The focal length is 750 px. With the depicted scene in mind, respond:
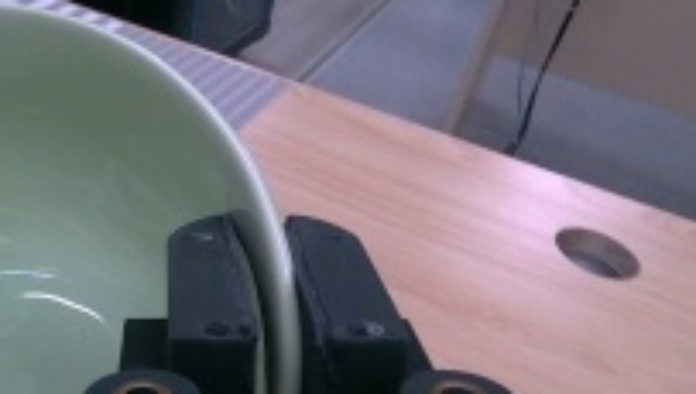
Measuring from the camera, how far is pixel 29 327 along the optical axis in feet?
0.521

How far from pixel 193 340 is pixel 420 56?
2412mm

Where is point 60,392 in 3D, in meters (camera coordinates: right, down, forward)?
(-0.064, 0.044, 0.157)

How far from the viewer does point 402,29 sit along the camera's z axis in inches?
102.89

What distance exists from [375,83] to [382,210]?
1.758 metres

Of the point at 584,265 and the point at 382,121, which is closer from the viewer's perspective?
the point at 584,265

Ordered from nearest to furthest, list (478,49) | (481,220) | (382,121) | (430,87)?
(481,220), (382,121), (478,49), (430,87)

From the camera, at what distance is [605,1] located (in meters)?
1.564

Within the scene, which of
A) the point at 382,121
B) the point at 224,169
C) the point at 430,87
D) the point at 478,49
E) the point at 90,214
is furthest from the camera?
the point at 430,87

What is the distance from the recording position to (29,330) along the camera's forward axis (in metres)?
0.159

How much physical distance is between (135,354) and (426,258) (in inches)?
14.26

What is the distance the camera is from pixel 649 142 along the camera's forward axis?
2.333 m

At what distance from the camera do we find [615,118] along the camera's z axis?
2418 millimetres

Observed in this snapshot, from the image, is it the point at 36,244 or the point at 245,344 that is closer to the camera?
the point at 245,344

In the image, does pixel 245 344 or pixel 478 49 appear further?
pixel 478 49

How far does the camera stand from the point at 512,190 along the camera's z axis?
526 millimetres

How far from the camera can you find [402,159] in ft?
1.720

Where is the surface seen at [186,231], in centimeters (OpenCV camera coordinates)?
(-2.1, 0.4, 9.5)

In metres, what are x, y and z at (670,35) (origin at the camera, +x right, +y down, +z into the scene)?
(0.589, -0.299, 1.560)

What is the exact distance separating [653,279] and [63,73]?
0.418 meters

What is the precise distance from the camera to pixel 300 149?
501mm
